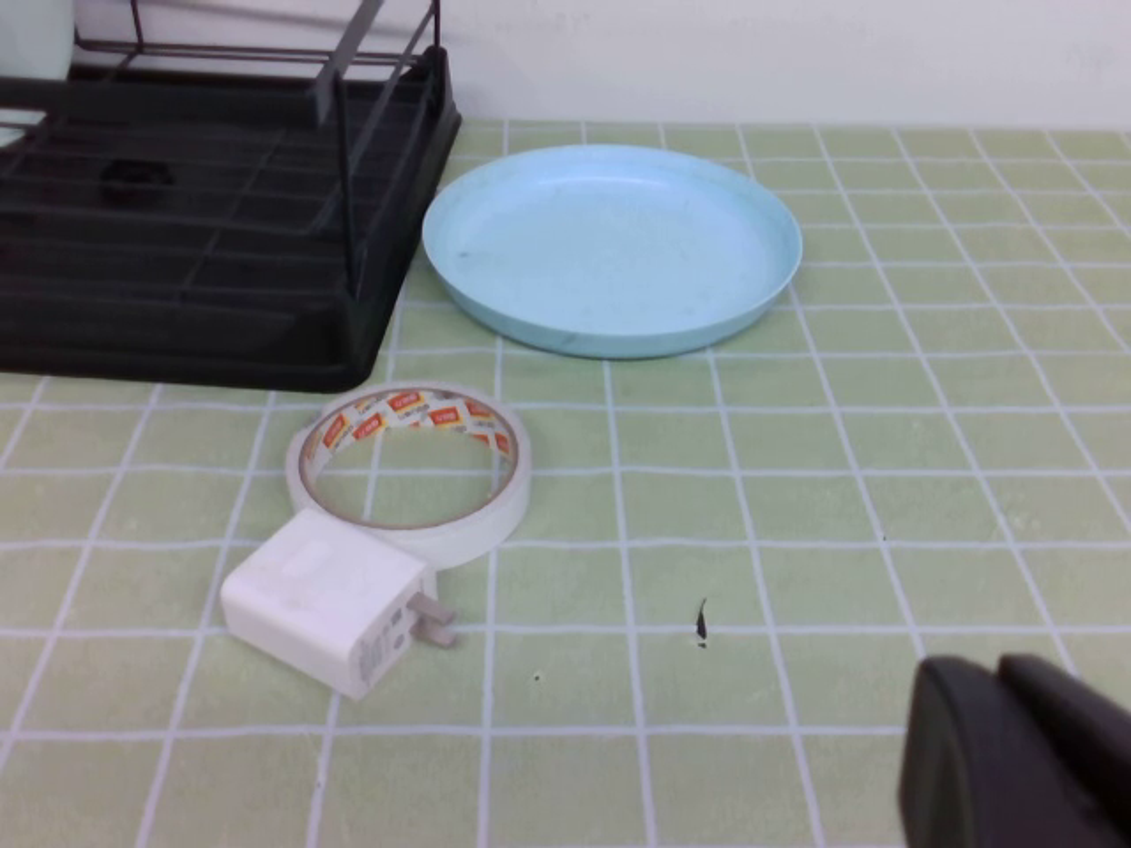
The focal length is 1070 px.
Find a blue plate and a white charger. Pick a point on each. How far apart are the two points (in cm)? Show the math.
Blue plate: pixel (587, 251), depth ≈ 57.7 cm
White charger: pixel (327, 599), depth ≈ 34.6 cm
Difference in the image plane ≈ 17.9 cm
Depth difference = 57.7 - 34.6 = 23.1 cm
Distance = √(difference in the image plane² + depth difference²) = √(17.9² + 23.1²) = 29.2 cm
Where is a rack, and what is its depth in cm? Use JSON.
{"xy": [209, 228], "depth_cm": 52.7}
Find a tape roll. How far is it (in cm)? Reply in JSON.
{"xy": [371, 410], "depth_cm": 45.1}
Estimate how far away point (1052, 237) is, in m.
0.603
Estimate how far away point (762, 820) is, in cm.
32.3
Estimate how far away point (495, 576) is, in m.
0.394
